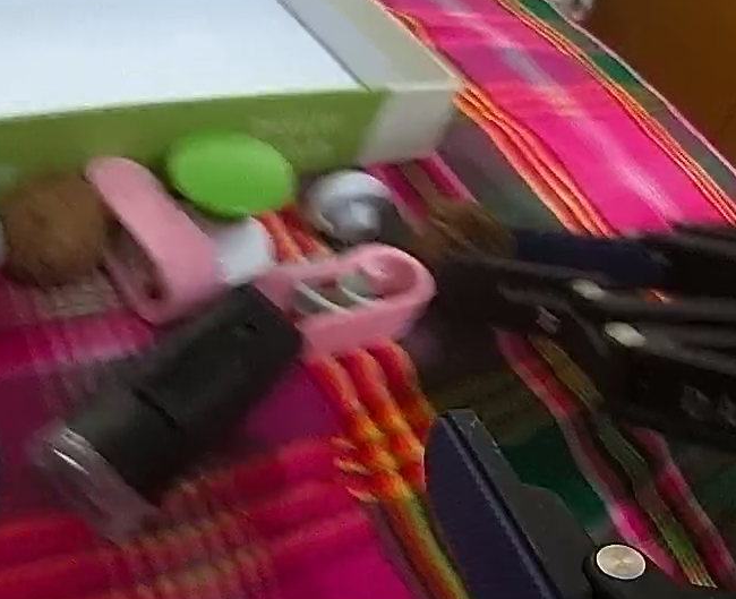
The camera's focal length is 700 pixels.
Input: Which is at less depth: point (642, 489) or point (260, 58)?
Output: Point (642, 489)
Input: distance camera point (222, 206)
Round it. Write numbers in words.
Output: Seven inches
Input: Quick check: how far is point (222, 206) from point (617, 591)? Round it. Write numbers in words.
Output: Five inches
